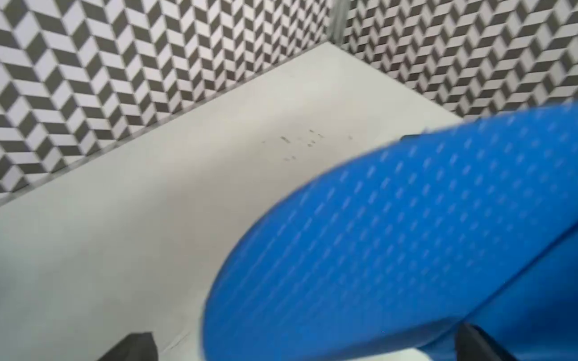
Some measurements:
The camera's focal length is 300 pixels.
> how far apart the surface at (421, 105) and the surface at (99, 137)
60.7 cm
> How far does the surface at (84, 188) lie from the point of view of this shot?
41.3 cm
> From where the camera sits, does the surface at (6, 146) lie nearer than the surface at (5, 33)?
no
